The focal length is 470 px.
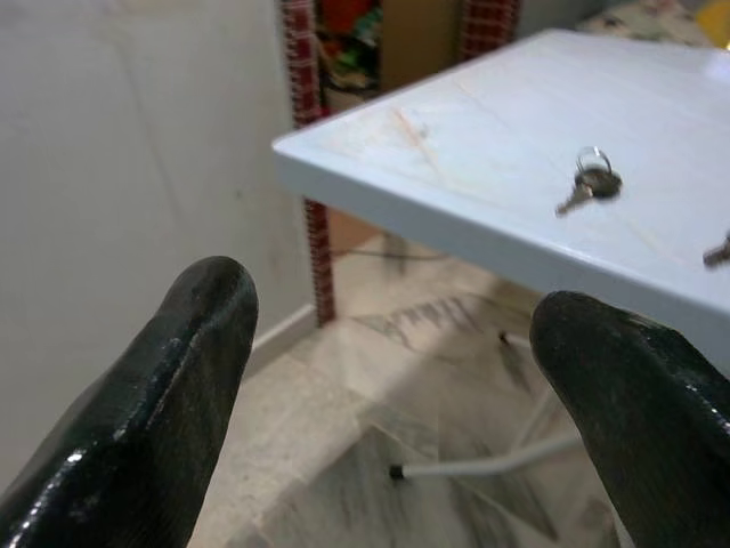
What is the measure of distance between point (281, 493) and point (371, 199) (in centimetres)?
73.5

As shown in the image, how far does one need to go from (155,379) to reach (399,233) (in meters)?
0.365

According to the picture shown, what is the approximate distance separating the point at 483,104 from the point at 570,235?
0.315 metres

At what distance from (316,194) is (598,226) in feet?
0.859

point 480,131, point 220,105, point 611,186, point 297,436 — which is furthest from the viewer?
point 297,436

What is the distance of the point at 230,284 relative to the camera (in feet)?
0.292

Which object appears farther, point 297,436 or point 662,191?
point 297,436

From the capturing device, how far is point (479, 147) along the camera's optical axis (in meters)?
0.476

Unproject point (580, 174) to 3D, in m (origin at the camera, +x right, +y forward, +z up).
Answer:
(0.182, 0.394, 0.085)

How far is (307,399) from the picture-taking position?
3.631 ft

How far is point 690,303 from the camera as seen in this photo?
281mm

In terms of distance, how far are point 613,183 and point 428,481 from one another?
74.8cm

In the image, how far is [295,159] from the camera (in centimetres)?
47.0

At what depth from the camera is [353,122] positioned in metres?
0.544

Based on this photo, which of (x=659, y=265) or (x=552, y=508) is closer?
(x=659, y=265)

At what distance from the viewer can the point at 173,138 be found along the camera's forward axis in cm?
82.7

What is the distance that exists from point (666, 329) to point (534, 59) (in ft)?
2.914

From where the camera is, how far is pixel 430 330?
1287 mm

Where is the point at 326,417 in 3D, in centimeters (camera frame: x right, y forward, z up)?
(-9.4, 106.4, -32.9)

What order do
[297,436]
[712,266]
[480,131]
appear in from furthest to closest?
1. [297,436]
2. [480,131]
3. [712,266]

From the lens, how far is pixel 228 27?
0.835 meters

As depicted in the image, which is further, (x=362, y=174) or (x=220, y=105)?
(x=220, y=105)

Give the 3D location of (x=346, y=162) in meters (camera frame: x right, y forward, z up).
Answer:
(-0.021, 0.454, 0.109)
